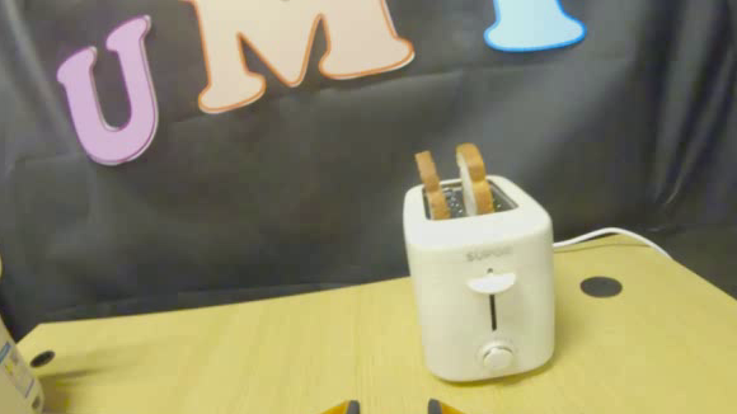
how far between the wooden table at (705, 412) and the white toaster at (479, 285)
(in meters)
0.243 meters.

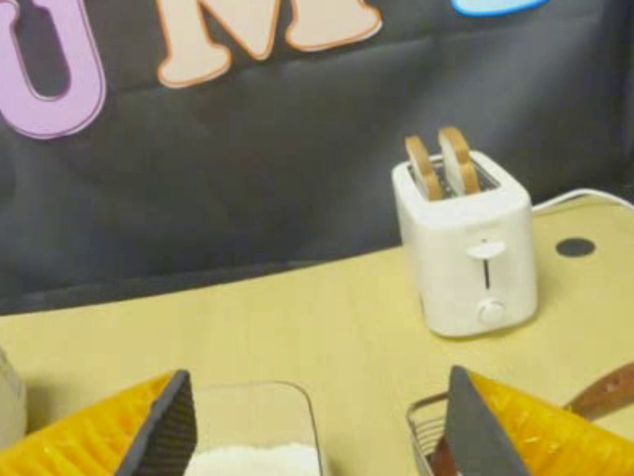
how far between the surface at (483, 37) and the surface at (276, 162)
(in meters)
0.409 meters.

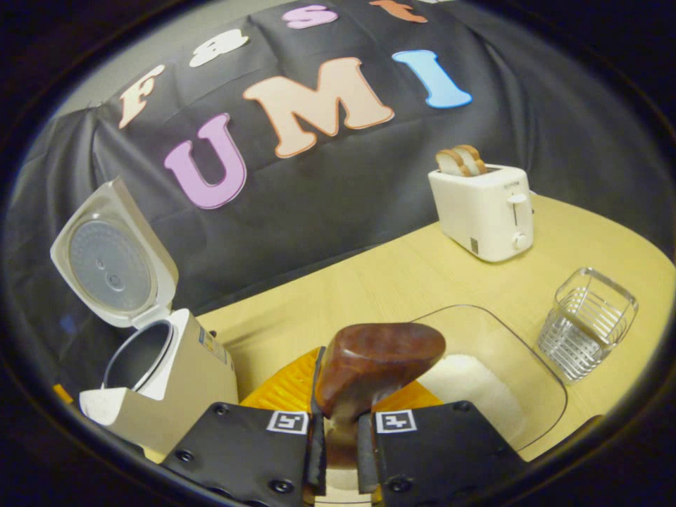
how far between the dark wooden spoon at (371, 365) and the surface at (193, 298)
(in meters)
0.891 meters.

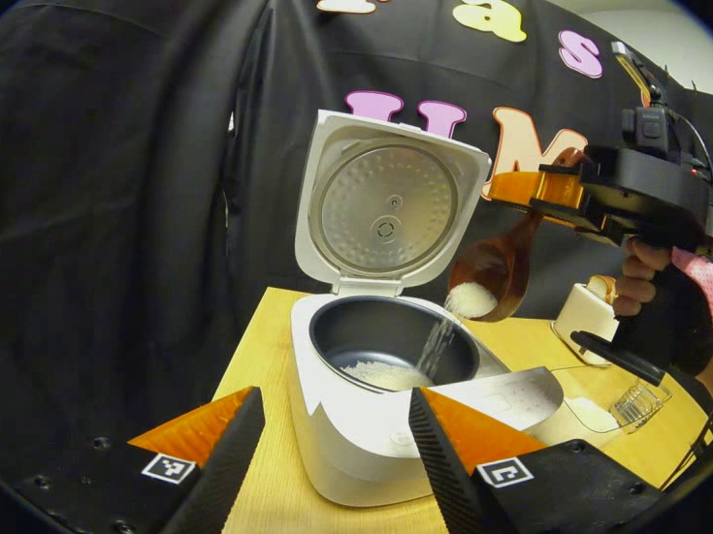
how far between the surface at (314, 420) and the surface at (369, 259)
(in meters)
0.253 meters.

